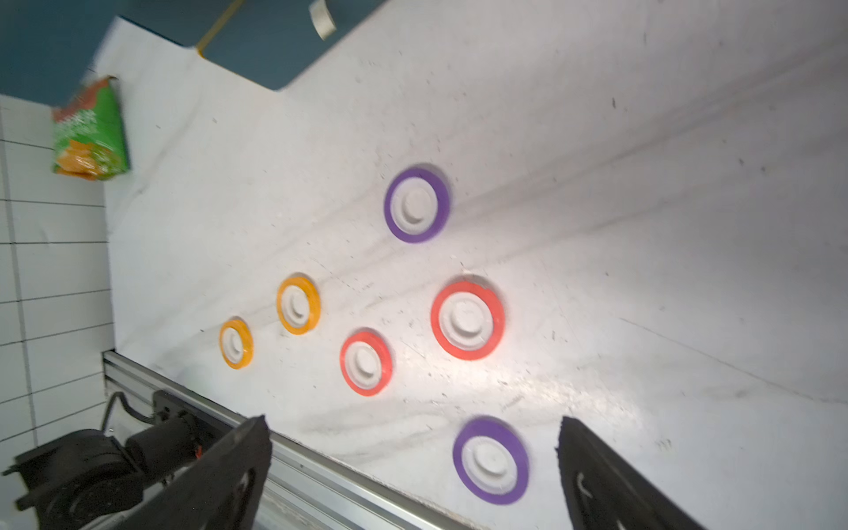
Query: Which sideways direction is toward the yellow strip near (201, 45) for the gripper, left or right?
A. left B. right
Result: A. left
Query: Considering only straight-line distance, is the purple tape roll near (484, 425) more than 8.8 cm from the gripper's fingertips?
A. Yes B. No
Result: A. Yes
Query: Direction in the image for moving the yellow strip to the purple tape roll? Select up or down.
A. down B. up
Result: A. down
